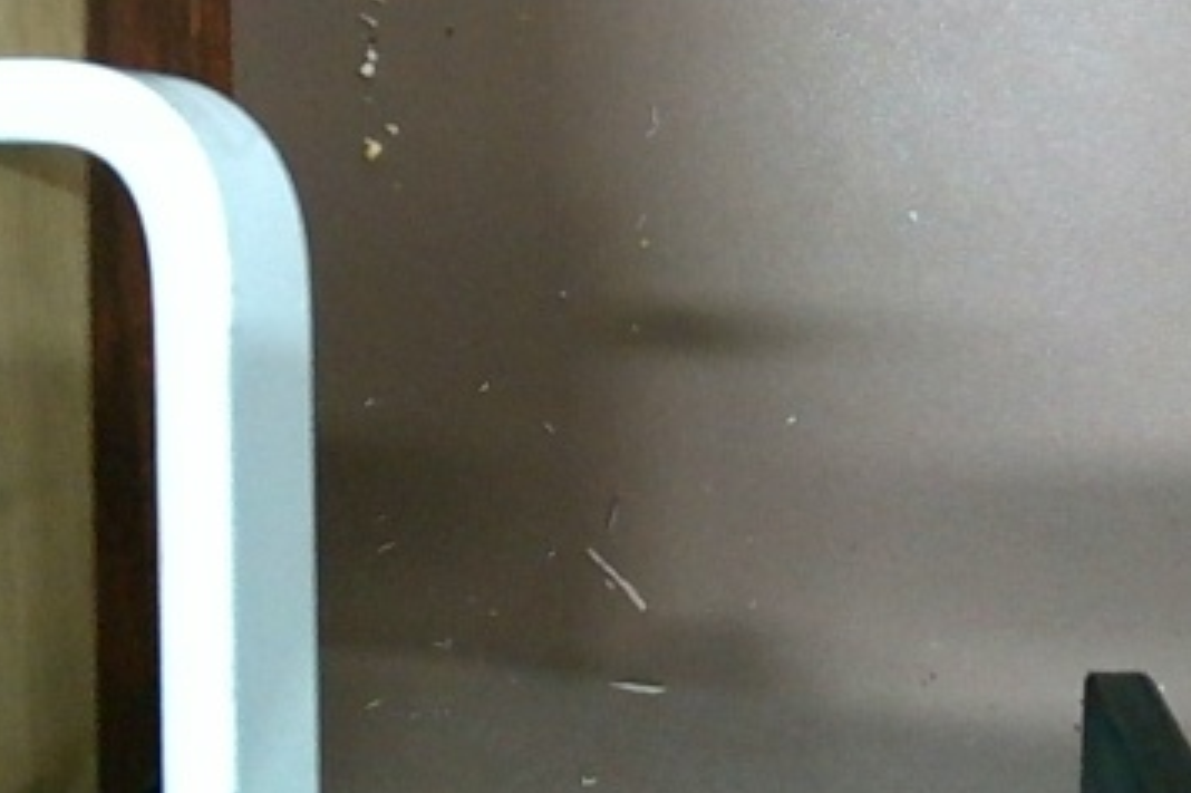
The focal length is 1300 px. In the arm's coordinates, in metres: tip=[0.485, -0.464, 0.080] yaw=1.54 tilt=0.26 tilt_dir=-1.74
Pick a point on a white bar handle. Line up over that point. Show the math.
White bar handle: pixel (202, 175)
Where the gripper would land: (855, 520)
Offset right in the picture ~ -0.023 m
Offset up in the picture ~ 0.069 m
Picture right, in the arm's axes = (cos(yaw), sin(yaw)) = (cos(1.54), sin(1.54)) = (0.031, 1.000)
Picture up, in the arm's axes = (-sin(yaw), cos(yaw)) = (-1.000, 0.031)
Move = offset right * picture right + offset up * picture up = -0.023 * (0.031, 1.000) + 0.069 * (-1.000, 0.031) = (-0.070, -0.021) m
Goal = tip + move = (0.485, -0.464) + (-0.070, -0.021) = (0.415, -0.485) m
Distance to move = sqrt((-0.070)**2 + (-0.021)**2) = 0.073 m
Lined up before the move (within 0.02 m)? 0.073 >= 0.02, so no
